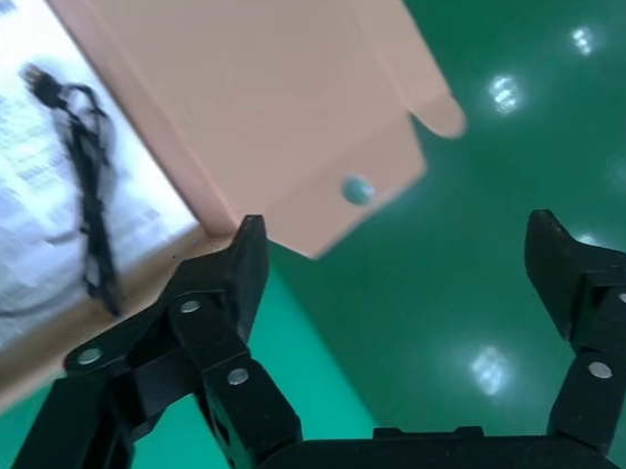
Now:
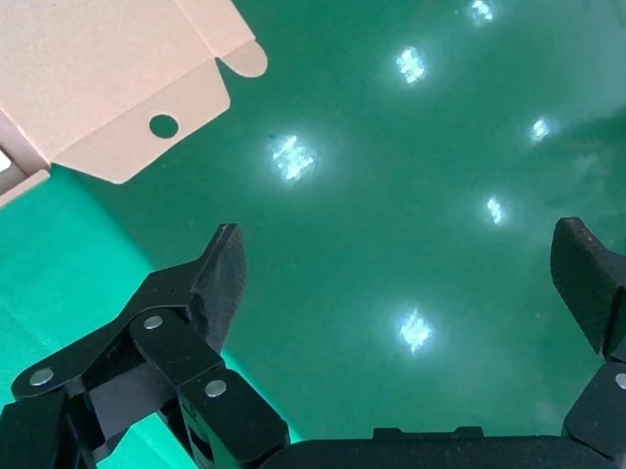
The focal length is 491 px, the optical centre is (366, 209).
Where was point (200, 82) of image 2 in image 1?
[392, 140]
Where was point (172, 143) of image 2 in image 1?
[366, 213]
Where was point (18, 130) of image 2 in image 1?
[218, 194]
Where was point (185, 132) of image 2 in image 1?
[379, 201]
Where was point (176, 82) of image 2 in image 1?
[370, 139]
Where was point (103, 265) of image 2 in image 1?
[274, 337]
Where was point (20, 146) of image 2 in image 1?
[214, 209]
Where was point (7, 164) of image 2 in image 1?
[193, 224]
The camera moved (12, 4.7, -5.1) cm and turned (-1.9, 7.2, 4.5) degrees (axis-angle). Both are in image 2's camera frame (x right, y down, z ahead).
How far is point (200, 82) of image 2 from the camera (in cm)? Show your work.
In image 1: (392, 140)
Lens distortion: small
With the camera's turn undone = (392, 140) rotated by (1.9, -7.2, -4.5) degrees = (324, 124)
Parallax in x = 324 - 200 = 124 px
Pixels from centre = 324 - 366 = -42 px
Depth = (focal length * move right - pixels from centre * move ahead) / parallax = (491 * 12 - (-42) * (-5.1)) / 124 = (5892 - 214.2) / 124 = 5677.8 / 124 = 45.8 cm
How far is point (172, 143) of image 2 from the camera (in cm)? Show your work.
In image 1: (366, 213)
Lens distortion: small
With the camera's turn undone = (366, 213) rotated by (1.9, -7.2, -4.5) degrees = (304, 199)
Parallax in x = 304 - 172 = 132 px
Pixels from centre = 304 - 366 = -62 px
Depth = (focal length * move right - pixels from centre * move ahead) / parallax = (491 * 12 - (-62) * (-5.1)) / 132 = (5892 - 316.2) / 132 = 5575.8 / 132 = 42.2 cm
